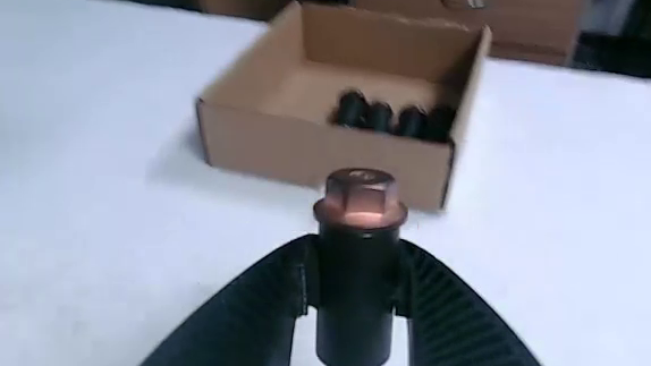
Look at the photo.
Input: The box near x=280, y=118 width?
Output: About 15.0 cm across.
